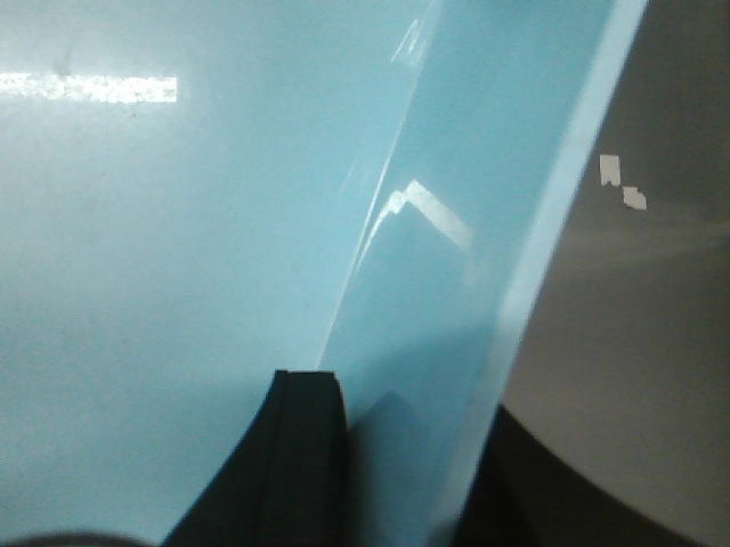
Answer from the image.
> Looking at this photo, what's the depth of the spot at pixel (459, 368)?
8.2 centimeters
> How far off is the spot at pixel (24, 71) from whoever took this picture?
13.3 centimeters
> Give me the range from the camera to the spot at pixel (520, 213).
8.3 centimeters
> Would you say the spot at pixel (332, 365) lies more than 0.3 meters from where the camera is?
no
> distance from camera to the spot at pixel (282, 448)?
8.3 centimeters
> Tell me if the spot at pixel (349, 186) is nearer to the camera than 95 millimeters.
no
